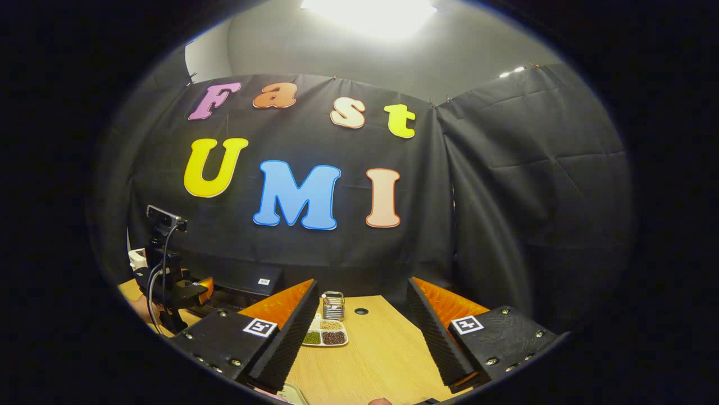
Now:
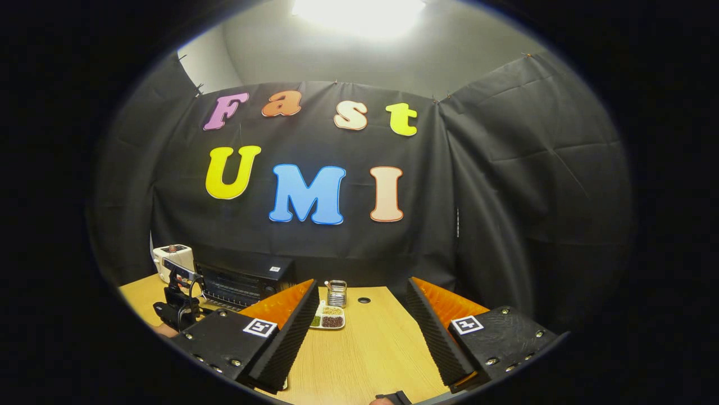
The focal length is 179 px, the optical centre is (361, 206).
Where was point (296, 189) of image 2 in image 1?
[285, 189]
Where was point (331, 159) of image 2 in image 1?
[325, 158]
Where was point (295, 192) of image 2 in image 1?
[284, 192]
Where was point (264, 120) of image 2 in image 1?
[254, 111]
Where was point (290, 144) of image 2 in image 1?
[281, 139]
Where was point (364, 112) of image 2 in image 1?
[362, 111]
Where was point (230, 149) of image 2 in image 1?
[214, 141]
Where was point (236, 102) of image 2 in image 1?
[226, 92]
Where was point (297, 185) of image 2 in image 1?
[287, 185]
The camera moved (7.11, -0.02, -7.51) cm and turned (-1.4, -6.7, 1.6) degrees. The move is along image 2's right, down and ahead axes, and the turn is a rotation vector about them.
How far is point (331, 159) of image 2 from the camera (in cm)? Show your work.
Same point in image 1: (325, 158)
Lens distortion: too large to triangulate
Estimated depth ≈ 85.5 cm
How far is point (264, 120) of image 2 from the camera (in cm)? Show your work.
Same point in image 1: (254, 111)
Lens distortion: too large to triangulate
Estimated depth ≈ 80.9 cm
